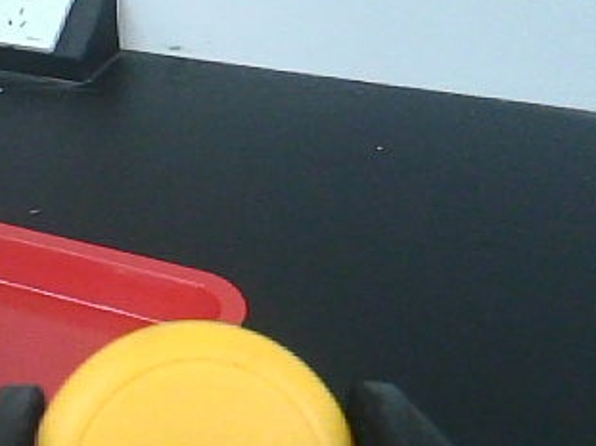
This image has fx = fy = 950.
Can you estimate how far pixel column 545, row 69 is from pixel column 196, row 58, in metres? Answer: They're about 0.319 m apart.
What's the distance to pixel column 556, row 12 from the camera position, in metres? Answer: Roughly 0.827 m.
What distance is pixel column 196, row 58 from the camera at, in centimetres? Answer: Maybe 92.0 cm.
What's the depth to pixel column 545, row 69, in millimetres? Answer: Roughly 854 mm from the viewpoint.
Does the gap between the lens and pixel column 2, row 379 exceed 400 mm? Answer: Yes.
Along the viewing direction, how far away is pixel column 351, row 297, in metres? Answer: Roughly 0.608 m from the viewpoint.
